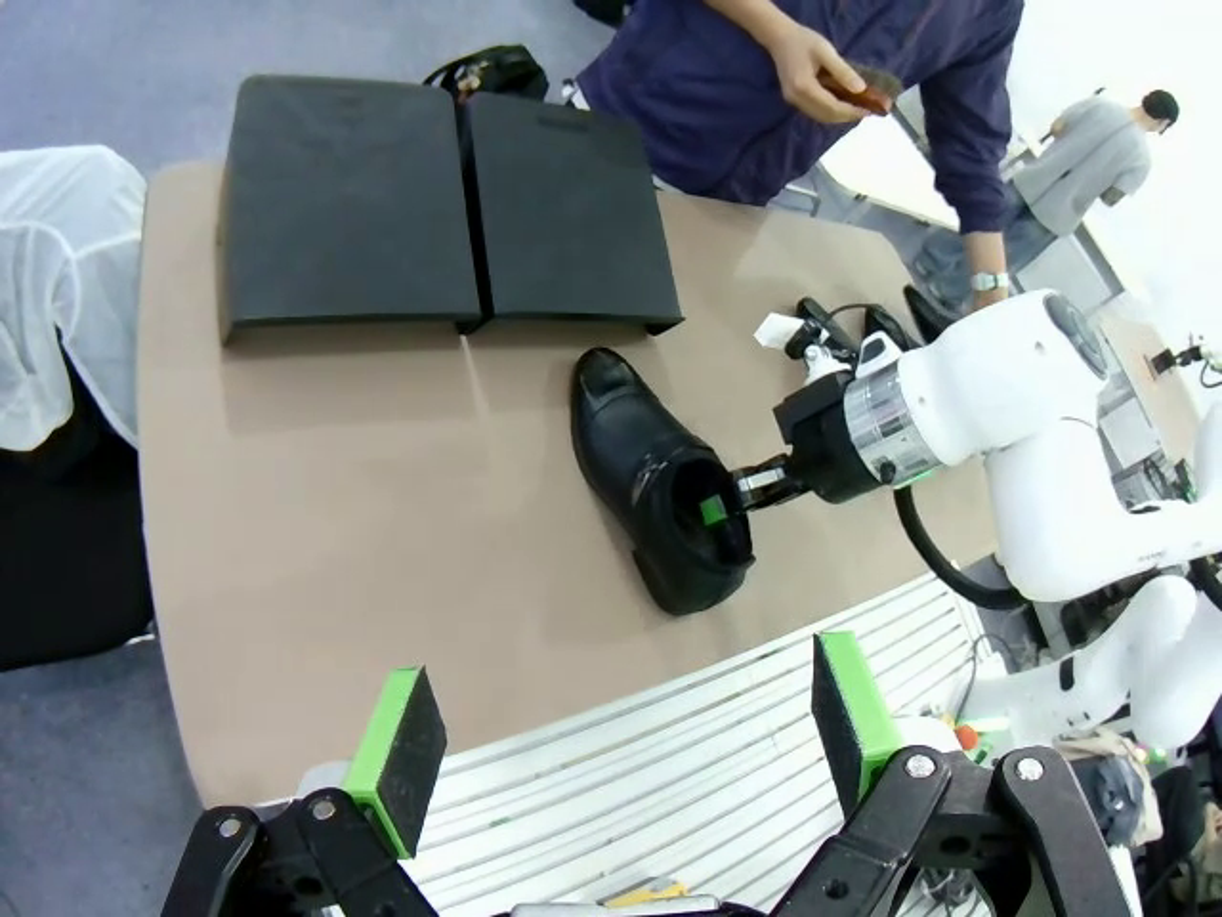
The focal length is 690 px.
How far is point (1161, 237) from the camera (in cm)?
271.0
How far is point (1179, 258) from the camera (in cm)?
265.3
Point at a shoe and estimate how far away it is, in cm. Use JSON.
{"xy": [669, 488], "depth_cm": 56.7}
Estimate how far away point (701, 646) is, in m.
0.622
